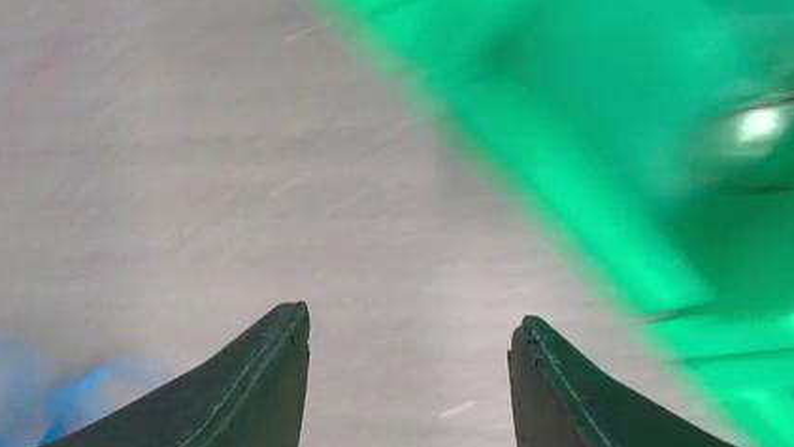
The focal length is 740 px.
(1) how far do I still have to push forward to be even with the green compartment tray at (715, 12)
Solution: 0.120 m
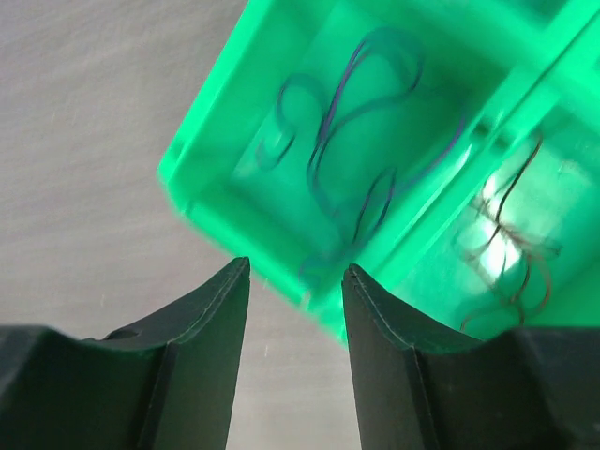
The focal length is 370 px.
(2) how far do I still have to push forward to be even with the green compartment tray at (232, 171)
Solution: 0.111 m
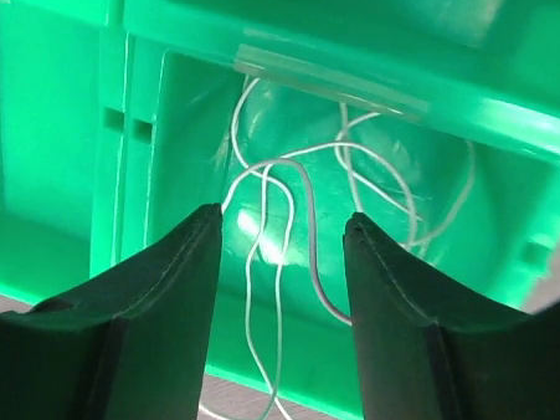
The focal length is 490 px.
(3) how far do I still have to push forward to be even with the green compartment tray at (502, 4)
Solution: 0.071 m
